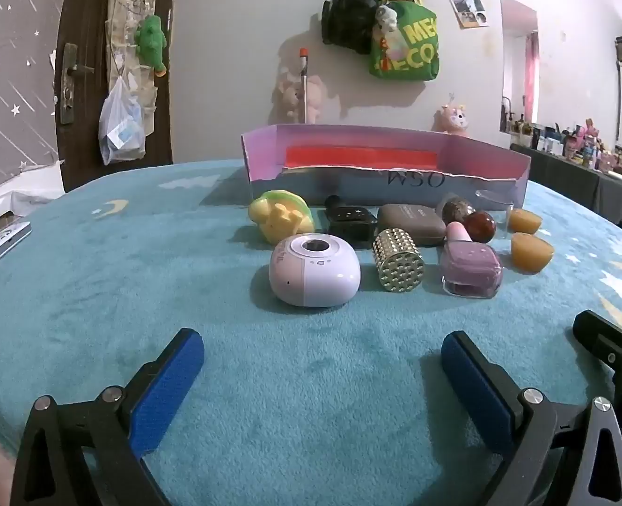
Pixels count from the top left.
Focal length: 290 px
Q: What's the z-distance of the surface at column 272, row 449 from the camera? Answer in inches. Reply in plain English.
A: The estimated depth of the surface at column 272, row 449 from the camera is 2.9 inches.
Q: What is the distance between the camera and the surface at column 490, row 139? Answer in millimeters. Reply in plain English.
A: The surface at column 490, row 139 sits 1275 millimeters from the camera.
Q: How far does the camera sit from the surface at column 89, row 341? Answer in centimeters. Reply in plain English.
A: The surface at column 89, row 341 appears at a camera distance of 10.8 centimeters.
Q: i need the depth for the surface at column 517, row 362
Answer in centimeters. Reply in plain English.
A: The range from the camera to the surface at column 517, row 362 is 9.7 centimeters.
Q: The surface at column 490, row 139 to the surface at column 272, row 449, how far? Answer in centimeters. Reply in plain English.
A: The estimated distance from the surface at column 272, row 449 to the surface at column 490, row 139 is 170.2 centimeters.
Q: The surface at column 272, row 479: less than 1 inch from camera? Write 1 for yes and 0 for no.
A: 0
